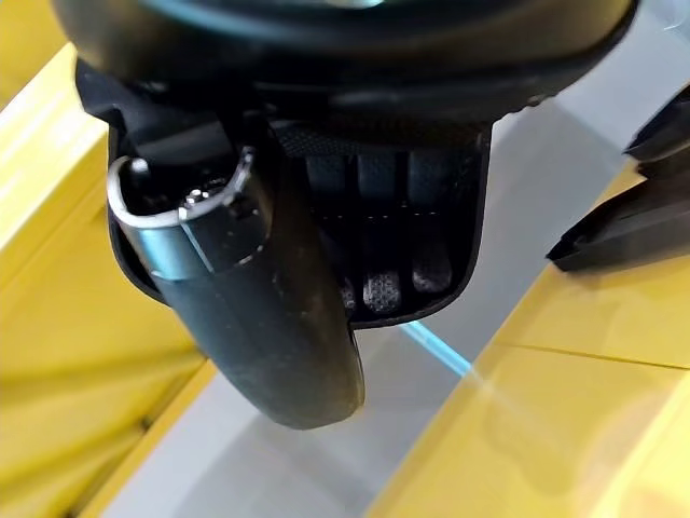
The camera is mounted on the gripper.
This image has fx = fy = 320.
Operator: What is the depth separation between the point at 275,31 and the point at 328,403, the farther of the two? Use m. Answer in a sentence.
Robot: From the camera, the point at 328,403 is more distant than the point at 275,31 by 0.035 meters.
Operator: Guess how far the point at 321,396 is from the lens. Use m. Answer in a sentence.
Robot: From where the picture was taken, the point at 321,396 is about 0.073 meters away.
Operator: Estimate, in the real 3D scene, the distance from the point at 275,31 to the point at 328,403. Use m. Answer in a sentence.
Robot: The 3D distance between the point at 275,31 and the point at 328,403 comes to 0.070 meters.
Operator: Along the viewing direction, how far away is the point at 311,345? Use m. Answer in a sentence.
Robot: Looking through the camera, the point at 311,345 is about 0.064 meters away.
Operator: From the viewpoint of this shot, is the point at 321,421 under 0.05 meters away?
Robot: no
